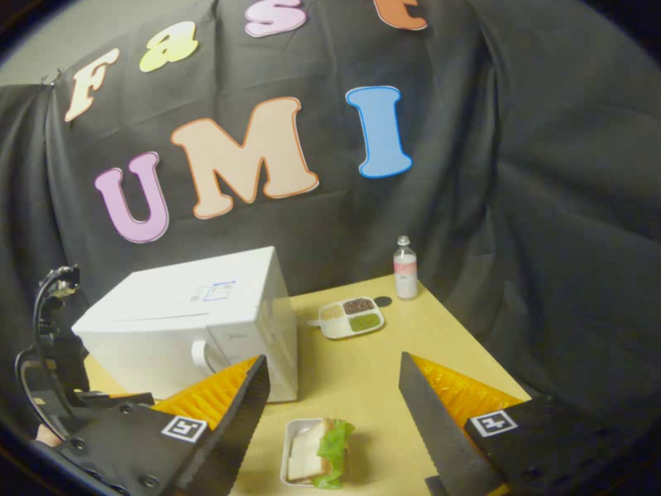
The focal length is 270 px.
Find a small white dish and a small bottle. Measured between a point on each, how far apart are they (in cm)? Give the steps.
Small white dish: at (349, 316), depth ~ 66.5 cm
Small bottle: at (406, 268), depth ~ 66.4 cm
Difference in the image plane ~ 20.4 cm
Depth difference = 66.5 - 66.4 = 0.1 cm
Total distance = sqrt(difference in the image plane**2 + depth difference**2) = sqrt(20.4**2 + 0.1**2) = 20.4 cm
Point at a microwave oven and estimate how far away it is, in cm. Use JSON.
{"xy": [191, 321], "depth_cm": 34.1}
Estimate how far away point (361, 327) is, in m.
0.614
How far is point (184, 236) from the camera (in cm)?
71.0
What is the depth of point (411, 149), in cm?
69.0
